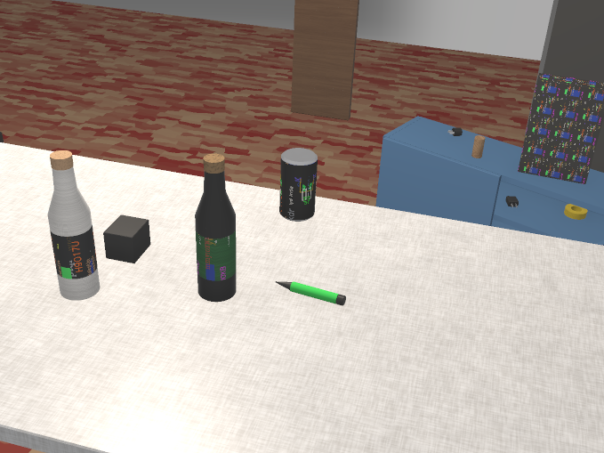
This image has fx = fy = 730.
Give me the range from the camera to the can near (298, 184).

Looks like 130.2 cm.

Give me the range from the camera to the marker near (314, 292).

About 113.7 cm from the camera.

How far off is the bottle near (215, 235) from whoever took this picture?

Approximately 106.6 cm.

How much distance separates the camera from the point at (90, 235)?

108.3 cm, roughly.

